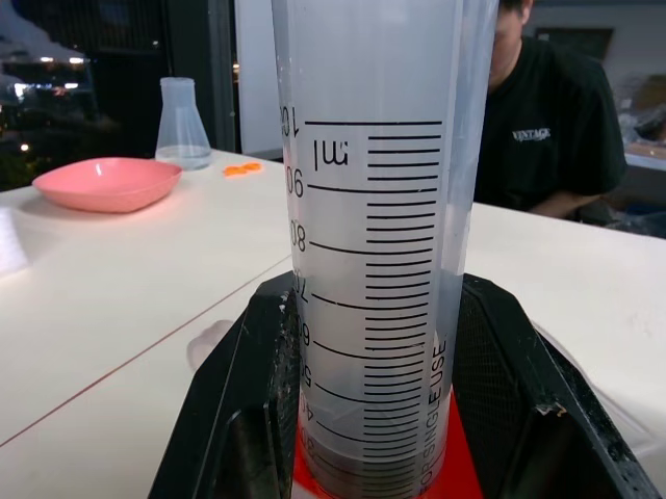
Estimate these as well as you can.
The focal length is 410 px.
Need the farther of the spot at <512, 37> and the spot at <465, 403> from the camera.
I'd go with the spot at <512, 37>.
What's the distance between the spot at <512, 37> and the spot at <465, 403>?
~869mm
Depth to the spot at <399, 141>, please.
63mm, roughly.
